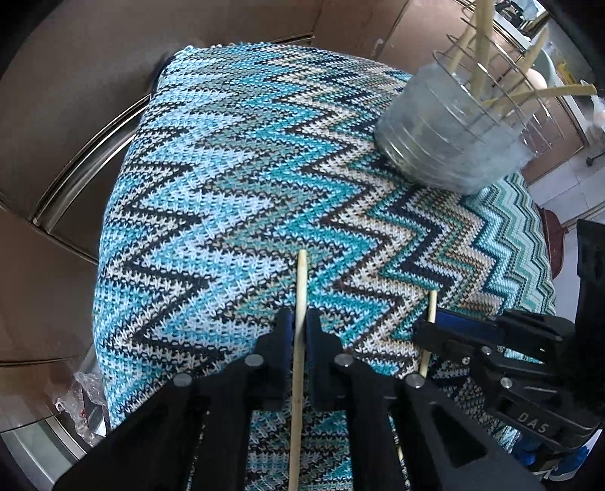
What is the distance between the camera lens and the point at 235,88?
0.160 metres

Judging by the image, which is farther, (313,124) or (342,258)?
(313,124)

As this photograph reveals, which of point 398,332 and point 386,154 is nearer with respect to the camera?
point 398,332

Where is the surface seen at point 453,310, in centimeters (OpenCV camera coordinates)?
(11.8, 4.3, 14.6)

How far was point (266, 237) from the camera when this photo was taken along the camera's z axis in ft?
0.428

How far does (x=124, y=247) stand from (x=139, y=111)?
0.647 feet

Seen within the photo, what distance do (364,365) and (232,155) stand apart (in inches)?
5.59

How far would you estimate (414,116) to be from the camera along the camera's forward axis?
12.3 cm

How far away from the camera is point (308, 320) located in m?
0.110

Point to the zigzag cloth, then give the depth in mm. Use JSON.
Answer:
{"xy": [227, 170], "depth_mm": 136}

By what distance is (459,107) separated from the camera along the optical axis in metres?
0.094

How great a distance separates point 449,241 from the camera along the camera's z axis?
162 millimetres

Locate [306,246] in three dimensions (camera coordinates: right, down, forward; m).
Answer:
(0.004, -0.004, 0.134)

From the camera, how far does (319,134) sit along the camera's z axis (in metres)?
0.161

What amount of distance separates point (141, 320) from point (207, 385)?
0.211 ft

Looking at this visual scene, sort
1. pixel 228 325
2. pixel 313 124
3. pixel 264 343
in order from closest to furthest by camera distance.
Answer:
pixel 264 343 < pixel 228 325 < pixel 313 124

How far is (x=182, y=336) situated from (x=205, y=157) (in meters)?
0.112

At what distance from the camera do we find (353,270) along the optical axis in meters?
0.136
